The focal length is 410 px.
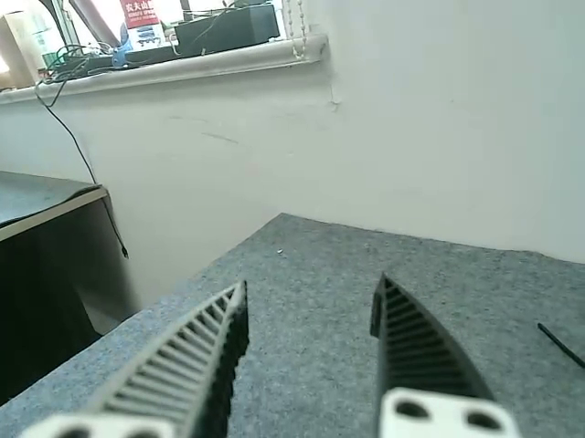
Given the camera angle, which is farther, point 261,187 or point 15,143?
point 15,143

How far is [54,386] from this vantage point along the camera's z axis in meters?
0.413

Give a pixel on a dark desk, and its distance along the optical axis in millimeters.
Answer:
[46,264], 1040 millimeters

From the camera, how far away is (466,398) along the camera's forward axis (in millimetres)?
81

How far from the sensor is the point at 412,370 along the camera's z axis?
3.54 inches

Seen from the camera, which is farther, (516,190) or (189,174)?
(189,174)

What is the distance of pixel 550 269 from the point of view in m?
0.465

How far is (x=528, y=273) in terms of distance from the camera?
0.465 metres

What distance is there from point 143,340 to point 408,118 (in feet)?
1.350

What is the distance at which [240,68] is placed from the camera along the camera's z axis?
61.9 cm

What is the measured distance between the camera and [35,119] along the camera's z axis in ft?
3.655

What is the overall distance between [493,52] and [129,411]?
484mm

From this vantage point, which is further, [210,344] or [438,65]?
[438,65]

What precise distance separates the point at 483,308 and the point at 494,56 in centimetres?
26.6

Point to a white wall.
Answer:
(440, 119)

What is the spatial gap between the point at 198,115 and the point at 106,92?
0.283m

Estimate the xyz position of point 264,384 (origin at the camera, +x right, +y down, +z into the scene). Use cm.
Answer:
(-2.4, 14.9, 37.5)

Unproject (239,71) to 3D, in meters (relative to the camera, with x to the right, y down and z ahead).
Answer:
(-0.078, -0.228, 0.633)

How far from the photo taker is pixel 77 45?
1071 mm
